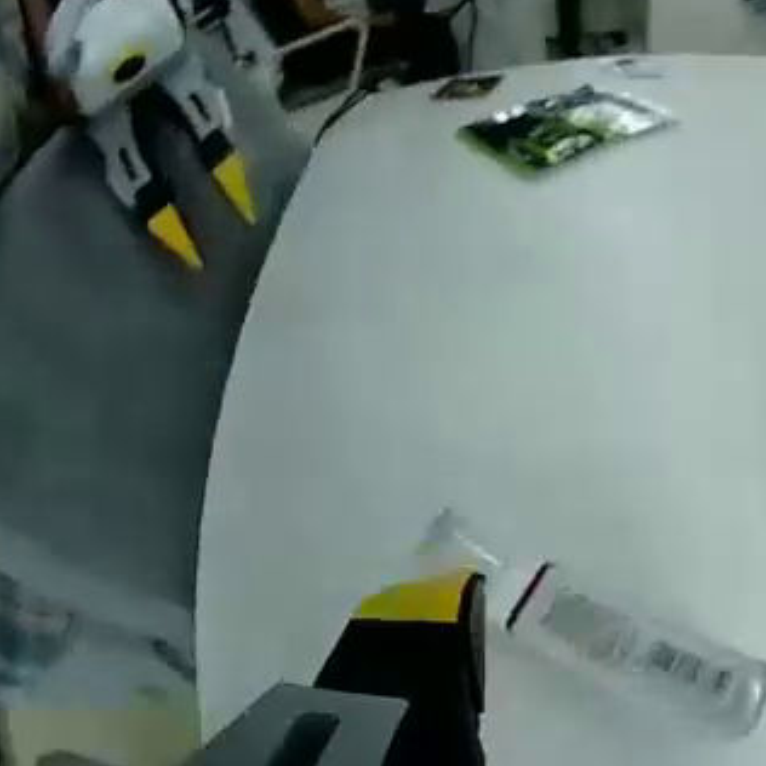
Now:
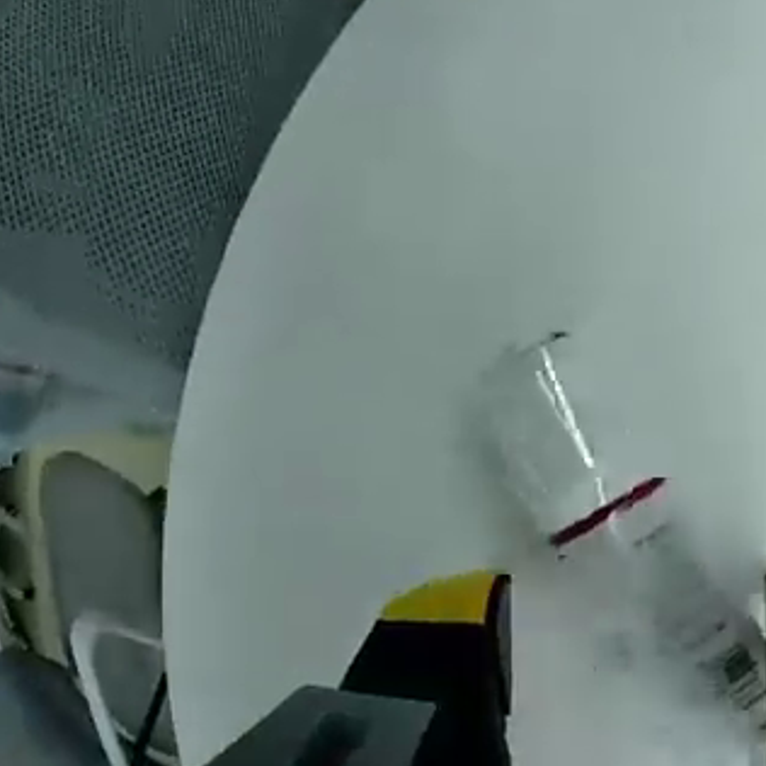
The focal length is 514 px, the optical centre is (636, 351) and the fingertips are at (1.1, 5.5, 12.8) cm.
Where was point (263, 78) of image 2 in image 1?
[190, 383]
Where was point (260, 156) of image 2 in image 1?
[208, 443]
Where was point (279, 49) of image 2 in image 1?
[196, 360]
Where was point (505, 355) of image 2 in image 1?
[427, 529]
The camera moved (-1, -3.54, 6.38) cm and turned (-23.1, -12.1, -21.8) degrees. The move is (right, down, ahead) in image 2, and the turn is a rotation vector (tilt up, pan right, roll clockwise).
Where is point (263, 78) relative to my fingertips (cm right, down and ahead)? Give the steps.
In image 1: (190, 383)
Lens distortion: too large to triangulate
Depth ≈ 15.6 cm
Right of the camera ≈ -16.4 cm
Down from the camera ≈ -12.0 cm
Offset = (right, down, depth) - fingertips = (-16.4, -12.0, 15.6) - (1.1, 5.5, 12.8) = (-17.5, -17.5, 2.8) cm
Would the fingertips close on that exact spot? no
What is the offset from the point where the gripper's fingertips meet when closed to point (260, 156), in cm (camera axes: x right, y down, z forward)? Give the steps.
In image 1: (208, 443)
Lens distortion: too large to triangulate
Depth ≈ 15.5 cm
Right of the camera ≈ -15.2 cm
Down from the camera ≈ -7.9 cm
Offset = (right, down, depth) - fingertips = (-15.2, -7.9, 15.5) - (1.1, 5.5, 12.8) = (-16.3, -13.4, 2.7) cm
Would the fingertips close on that exact spot? no
